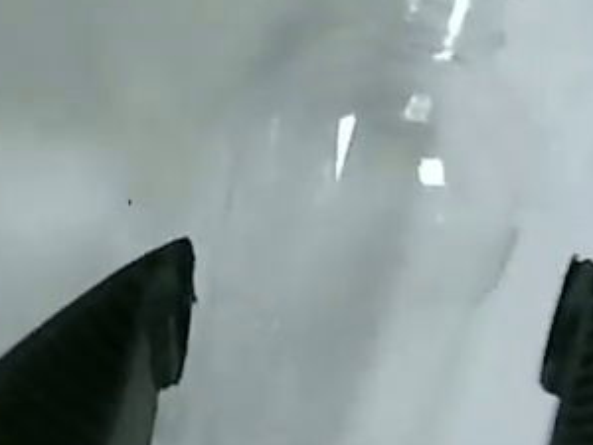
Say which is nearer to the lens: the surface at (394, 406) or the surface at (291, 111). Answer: The surface at (291, 111).
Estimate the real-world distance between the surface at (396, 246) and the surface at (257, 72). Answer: 38mm.
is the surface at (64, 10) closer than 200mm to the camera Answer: Yes.
